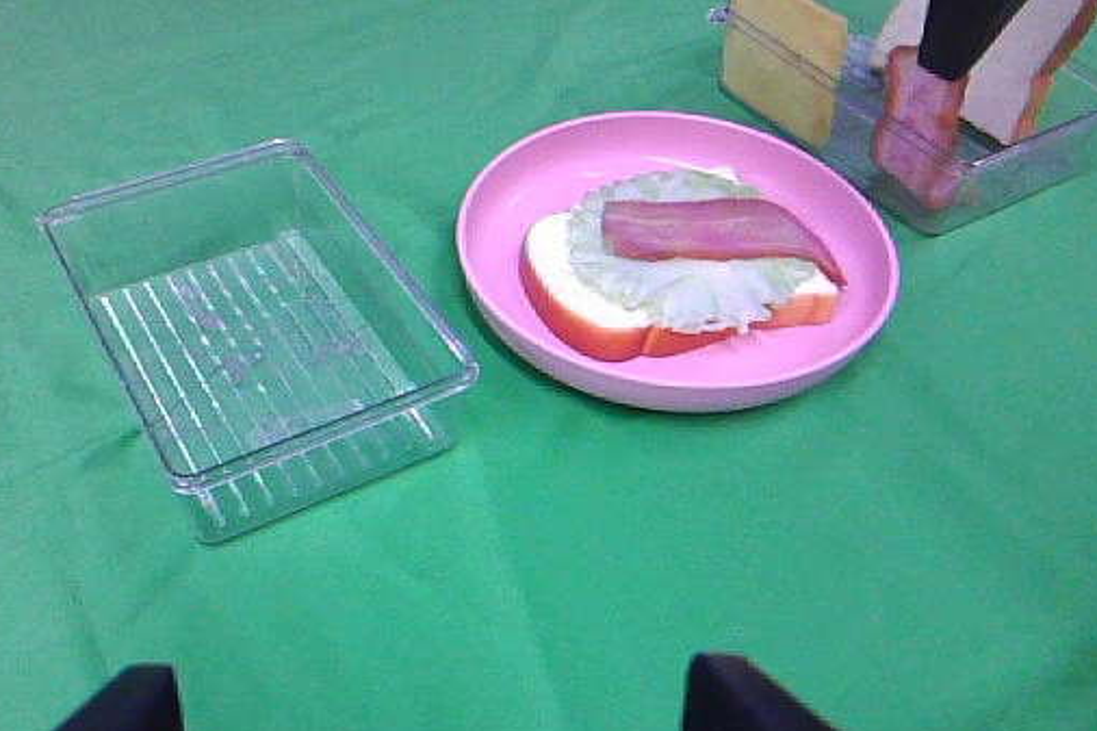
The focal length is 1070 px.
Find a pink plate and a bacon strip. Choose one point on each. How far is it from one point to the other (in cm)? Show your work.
Pink plate: pixel (540, 176), depth: about 57.8 cm
Bacon strip: pixel (723, 228), depth: about 52.6 cm
Gap across the image: about 9.2 cm
Depth gap = 57.8 - 52.6 = 5.2 cm
Straight-line distance = sqrt(gap across the image^2 + depth gap^2) = sqrt(9.2^2 + 5.2^2) = 10.6 cm
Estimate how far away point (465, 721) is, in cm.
39.0
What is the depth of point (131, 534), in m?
0.442
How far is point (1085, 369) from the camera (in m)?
0.510
